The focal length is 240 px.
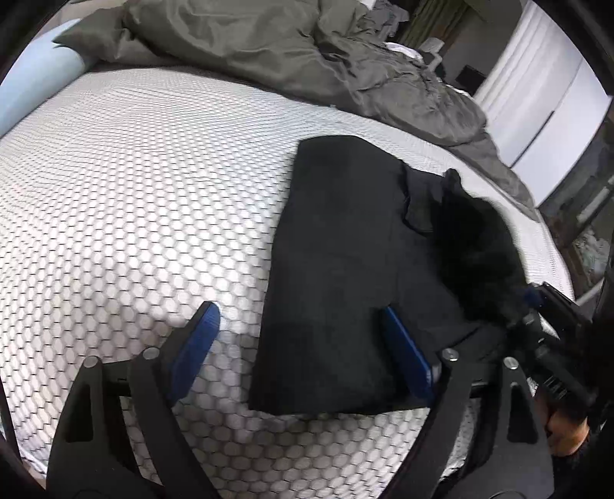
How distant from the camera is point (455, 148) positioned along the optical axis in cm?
50.1

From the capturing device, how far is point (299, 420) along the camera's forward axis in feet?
0.327

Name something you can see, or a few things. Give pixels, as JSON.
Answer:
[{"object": "white honeycomb-quilted mattress", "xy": [134, 192]}]

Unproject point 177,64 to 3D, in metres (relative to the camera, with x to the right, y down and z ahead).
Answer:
(-0.260, -0.377, 0.332)

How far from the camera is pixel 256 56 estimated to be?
32.3 centimetres

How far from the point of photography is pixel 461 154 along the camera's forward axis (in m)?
0.505

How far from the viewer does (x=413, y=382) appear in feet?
0.259

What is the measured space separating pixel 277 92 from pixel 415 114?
1.102 ft

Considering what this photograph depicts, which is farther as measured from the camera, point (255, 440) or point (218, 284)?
point (218, 284)

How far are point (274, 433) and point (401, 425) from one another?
8.5 cm

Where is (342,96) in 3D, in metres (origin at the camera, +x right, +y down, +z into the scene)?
(0.079, -0.285, 0.384)

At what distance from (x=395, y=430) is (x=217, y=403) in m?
0.112

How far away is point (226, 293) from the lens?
0.431ft

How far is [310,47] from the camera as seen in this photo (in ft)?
1.195

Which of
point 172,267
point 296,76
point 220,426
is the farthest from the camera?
point 296,76

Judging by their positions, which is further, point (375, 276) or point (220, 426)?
point (375, 276)

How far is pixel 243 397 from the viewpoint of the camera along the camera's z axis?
3.94 inches

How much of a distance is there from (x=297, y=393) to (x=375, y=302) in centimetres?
7.6
